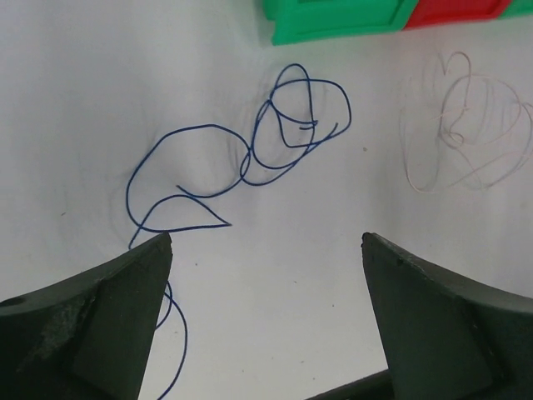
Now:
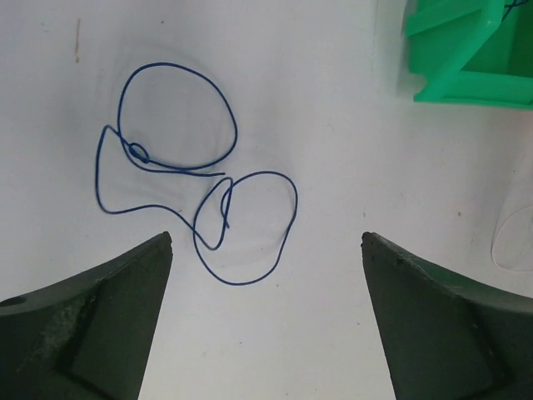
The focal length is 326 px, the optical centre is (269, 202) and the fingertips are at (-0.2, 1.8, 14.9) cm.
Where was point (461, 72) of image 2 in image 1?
[302, 5]
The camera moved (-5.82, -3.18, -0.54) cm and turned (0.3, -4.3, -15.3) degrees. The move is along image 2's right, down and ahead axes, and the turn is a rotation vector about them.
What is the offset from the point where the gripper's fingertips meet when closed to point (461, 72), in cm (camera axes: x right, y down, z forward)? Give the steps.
In image 1: (302, 5)
Lens distortion: small
With the camera's turn undone = (302, 5) rotated by (-0.3, 4.3, 15.3) degrees = (378, 23)
Disparity in x = 378 − 461 = -83 px
Pixels from centre = 378 − 269 = 109 px
Depth = (focal length × move right − pixels from centre × move ahead) ÷ disparity = (326 × (-5.82) − 109 × (-0.54)) ÷ (-83) = (-1897.32 − (-58.86)) ÷ (-83) = -1838.46 ÷ (-83) = 22.2 cm
Right of the camera ≈ 13.3 cm
Down from the camera ≈ -8.9 cm
Offset = (right, down, depth) − fingertips = (13.3, -8.9, 22.2) − (-0.2, 1.8, 14.9) = (13.5, -10.7, 7.3) cm
Would the fingertips close on that exact spot? no
